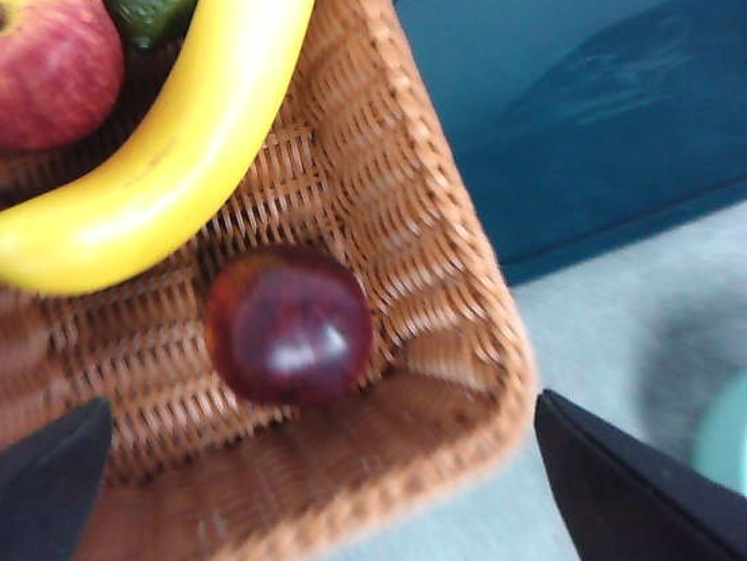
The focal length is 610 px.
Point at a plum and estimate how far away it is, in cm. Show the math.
Pixel: (286, 325)
Opposite edges: (205, 325), (372, 325)
Size in the image = 372 - 205 = 167 px
True size: about 5.9 cm
Depth = focal length * true size / size in the image = 610 * 5.9 / 167 = 21.6 cm
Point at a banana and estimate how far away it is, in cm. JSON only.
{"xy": [153, 170], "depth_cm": 22.1}
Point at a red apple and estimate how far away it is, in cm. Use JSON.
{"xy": [6, 41], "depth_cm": 19.7}
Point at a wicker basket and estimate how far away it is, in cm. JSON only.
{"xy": [451, 263], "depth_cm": 23.2}
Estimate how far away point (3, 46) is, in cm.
19.6
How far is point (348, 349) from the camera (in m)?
0.21
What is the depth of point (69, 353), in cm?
24.2
